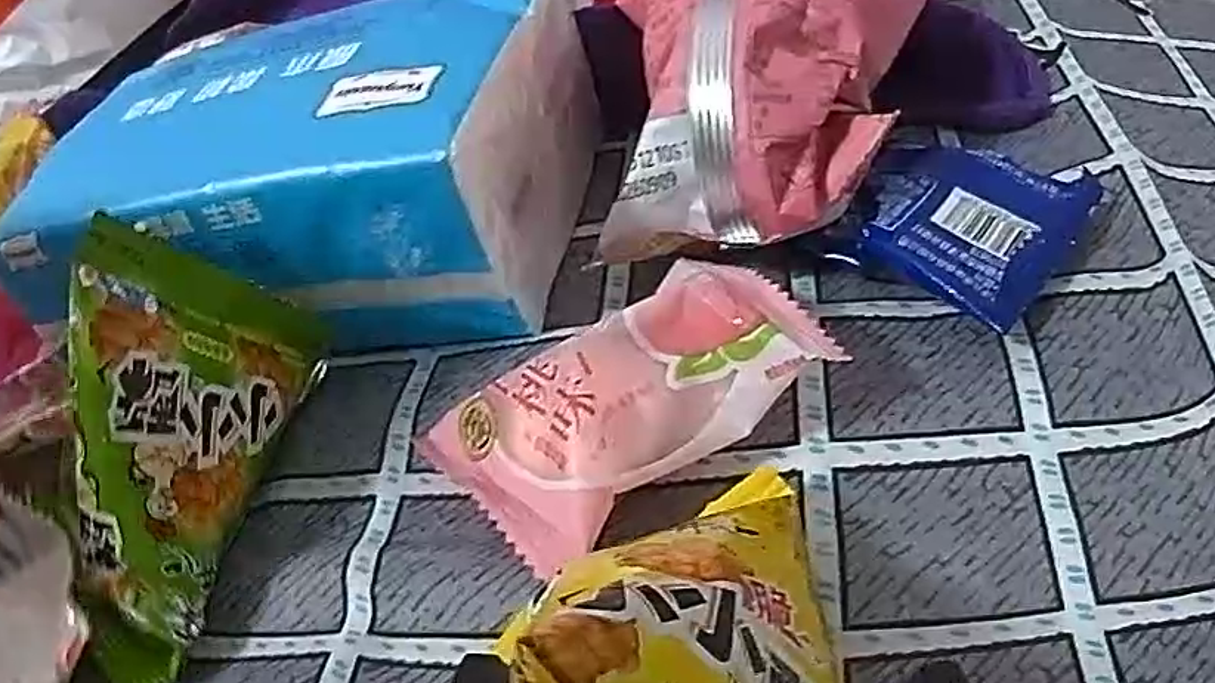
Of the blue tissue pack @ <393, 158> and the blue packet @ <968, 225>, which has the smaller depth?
the blue tissue pack
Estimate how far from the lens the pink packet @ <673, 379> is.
6.1 inches
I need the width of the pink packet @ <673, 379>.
1.2 inches
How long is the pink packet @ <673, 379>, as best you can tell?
2.6 inches
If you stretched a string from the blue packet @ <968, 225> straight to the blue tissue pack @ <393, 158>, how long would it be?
4.6 inches
